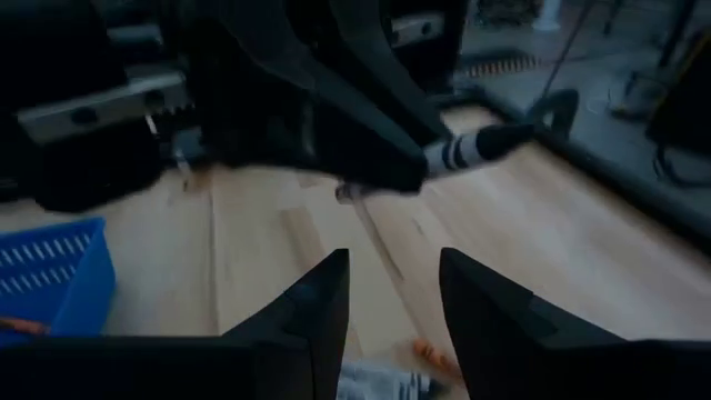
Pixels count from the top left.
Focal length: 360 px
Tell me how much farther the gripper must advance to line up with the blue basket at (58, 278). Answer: Estimated 15.2 centimetres.
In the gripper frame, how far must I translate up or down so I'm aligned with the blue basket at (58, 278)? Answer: Move 10.3 centimetres down.
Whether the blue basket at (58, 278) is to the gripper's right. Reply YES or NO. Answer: NO.
